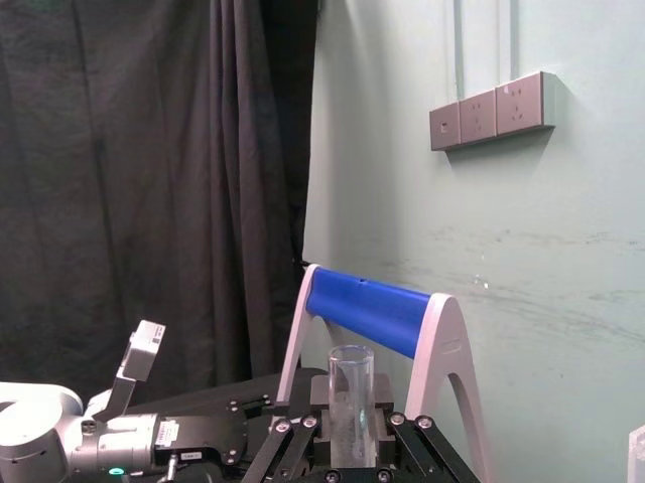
> Does the camera see the test tube at (349,398) from a shorter distance than pixel (210,215)?
yes
> For the log: distance between pixel (211,25) and the test tube at (349,398)? A rough figure will do.
The real-world distance between pixel (211,25) and the test tube at (349,398) is approximately 1.20 m.
> Which is nearer to us in this shot, pixel (259,112) or pixel (81,328)?
In the depth comparison of pixel (259,112) and pixel (81,328), the closer one is pixel (259,112).
> How far does pixel (259,112) sit from pixel (23,269)? A rough figure will do.
The straight-line distance between pixel (23,269) and pixel (259,112) is 0.80 m.
> For this image, is pixel (23,269) less than 0.55 m away from the camera?
no
